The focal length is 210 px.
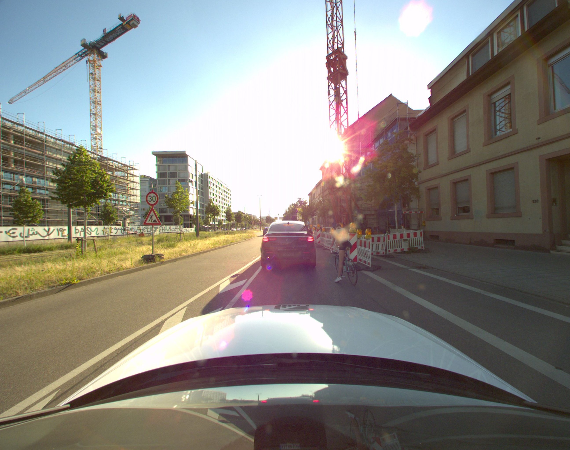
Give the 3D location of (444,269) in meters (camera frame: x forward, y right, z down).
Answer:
(7.12, 5.18, 1.50)

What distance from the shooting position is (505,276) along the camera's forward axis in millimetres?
5802

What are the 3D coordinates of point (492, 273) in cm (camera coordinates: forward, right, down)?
(617, 589, 141)

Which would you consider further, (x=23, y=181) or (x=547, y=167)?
(x=23, y=181)

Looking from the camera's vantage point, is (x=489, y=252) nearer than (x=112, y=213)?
Yes

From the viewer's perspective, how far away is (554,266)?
6268 millimetres

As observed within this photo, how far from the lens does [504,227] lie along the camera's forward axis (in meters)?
9.78

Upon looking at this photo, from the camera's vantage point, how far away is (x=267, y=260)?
24.9ft

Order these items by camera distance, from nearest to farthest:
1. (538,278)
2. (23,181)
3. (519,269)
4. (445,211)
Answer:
(538,278), (519,269), (445,211), (23,181)

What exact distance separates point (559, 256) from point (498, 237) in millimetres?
2628

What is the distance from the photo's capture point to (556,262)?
6776mm

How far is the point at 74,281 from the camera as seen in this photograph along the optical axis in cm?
539

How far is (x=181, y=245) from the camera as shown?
13.6 m

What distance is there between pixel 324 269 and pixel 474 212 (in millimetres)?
9564

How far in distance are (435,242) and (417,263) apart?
6.59 m

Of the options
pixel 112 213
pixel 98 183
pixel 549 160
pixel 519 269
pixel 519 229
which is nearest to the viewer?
pixel 519 269

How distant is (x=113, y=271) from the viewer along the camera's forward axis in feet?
22.0

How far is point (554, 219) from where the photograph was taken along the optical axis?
824 centimetres

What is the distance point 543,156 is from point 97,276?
52.6 feet

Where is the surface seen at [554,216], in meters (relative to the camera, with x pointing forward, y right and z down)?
(8.23, 10.24, -0.28)

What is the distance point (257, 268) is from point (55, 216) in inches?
2265

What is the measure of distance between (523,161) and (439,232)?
5.80 meters

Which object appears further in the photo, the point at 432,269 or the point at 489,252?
the point at 489,252
